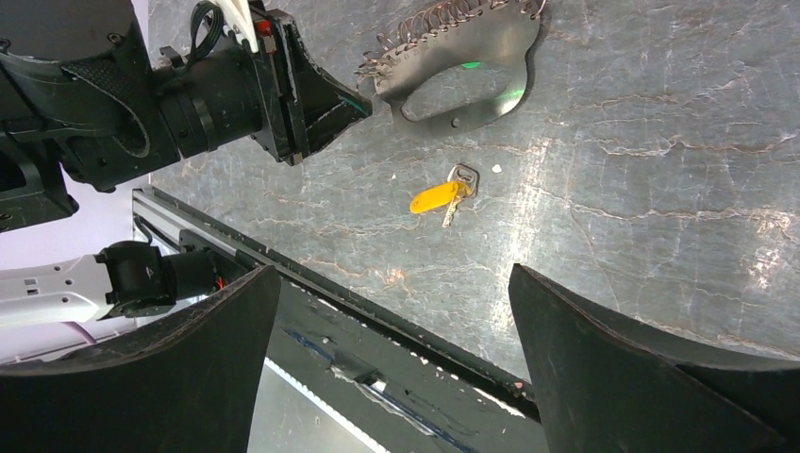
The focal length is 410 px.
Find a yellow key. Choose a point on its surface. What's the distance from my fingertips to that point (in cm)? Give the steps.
Where the fingertips would meet: at (392, 275), depth ≈ 14.9 cm
Yellow key: at (440, 193), depth ≈ 32.4 cm
Forward = object depth - fingertip depth = 32.4 - 14.9 = 17.5 cm
Right of the fingertips ≈ 3.5 cm
Down from the fingertips ≈ -4.4 cm
Total distance = √(forward² + right² + down²) = √(17.5² + 3.5² + (-4.4)²) = 18.4 cm
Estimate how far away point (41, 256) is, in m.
0.674
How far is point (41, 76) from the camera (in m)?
0.166
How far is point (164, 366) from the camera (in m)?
0.076
